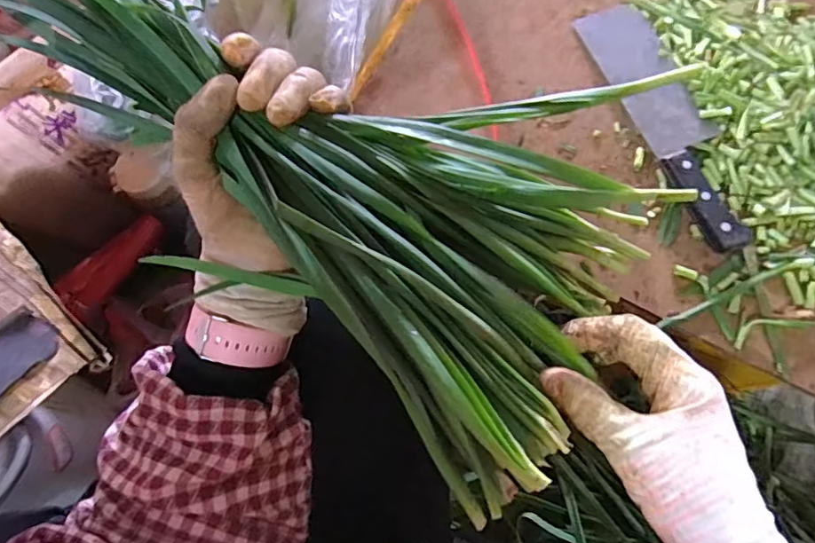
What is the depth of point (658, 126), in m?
0.483
